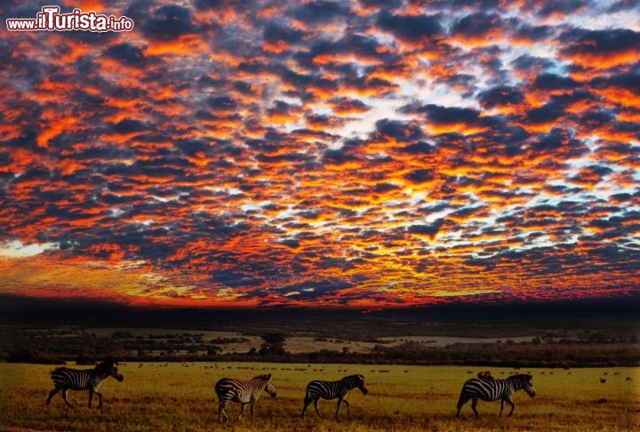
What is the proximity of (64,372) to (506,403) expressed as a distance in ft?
93.8

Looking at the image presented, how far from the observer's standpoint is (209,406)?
3634cm

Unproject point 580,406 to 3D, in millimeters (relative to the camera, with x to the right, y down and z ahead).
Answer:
(17275, 12668, 41375)

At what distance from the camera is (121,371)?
73625mm

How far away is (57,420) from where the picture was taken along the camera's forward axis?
29047 millimetres

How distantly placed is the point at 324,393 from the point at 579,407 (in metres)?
18.4

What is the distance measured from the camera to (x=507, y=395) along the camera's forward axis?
36.4m

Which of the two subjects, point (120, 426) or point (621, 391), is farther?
point (621, 391)

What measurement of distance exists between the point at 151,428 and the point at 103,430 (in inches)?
79.5

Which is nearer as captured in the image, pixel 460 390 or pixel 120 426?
pixel 120 426

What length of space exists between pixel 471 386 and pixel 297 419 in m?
10.3

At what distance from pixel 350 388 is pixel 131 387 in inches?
925

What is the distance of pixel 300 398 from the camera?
4366cm

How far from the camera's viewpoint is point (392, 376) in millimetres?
72125

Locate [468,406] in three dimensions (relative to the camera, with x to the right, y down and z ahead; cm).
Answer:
(1012, 1304, 4259)

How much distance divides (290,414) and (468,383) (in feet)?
33.8

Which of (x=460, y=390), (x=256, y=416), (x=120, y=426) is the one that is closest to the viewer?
(x=120, y=426)

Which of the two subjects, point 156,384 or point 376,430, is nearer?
point 376,430

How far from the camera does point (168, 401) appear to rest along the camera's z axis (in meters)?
38.1

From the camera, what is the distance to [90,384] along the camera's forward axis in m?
34.9

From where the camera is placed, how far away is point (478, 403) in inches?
1699

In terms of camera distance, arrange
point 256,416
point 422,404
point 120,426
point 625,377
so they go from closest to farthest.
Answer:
point 120,426 < point 256,416 < point 422,404 < point 625,377

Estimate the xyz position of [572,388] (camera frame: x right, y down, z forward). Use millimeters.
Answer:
(22661, 15547, 56000)
